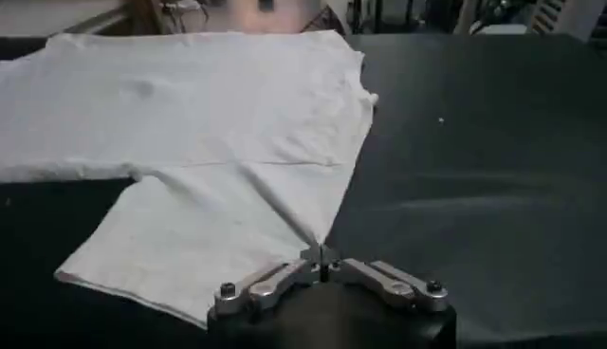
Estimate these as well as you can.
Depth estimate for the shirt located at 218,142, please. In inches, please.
13.3 in.
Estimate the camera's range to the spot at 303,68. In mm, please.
470 mm.
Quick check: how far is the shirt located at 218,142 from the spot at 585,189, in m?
0.353 m.
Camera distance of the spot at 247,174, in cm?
29.5 cm.
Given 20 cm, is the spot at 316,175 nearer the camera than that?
No.
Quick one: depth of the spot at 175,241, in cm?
24.3 cm.
